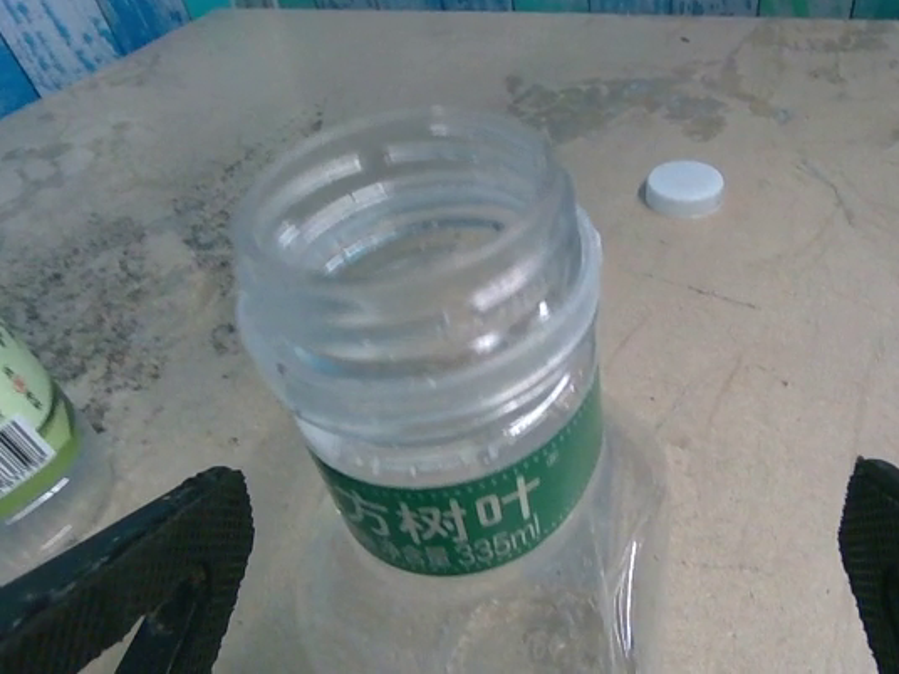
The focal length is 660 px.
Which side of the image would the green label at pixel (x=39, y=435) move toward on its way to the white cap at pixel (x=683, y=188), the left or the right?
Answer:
right
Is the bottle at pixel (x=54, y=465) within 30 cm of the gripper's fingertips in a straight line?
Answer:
yes
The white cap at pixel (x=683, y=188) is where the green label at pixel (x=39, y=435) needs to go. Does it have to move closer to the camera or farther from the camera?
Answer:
farther
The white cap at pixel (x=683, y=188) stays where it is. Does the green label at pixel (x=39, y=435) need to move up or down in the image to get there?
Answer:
up
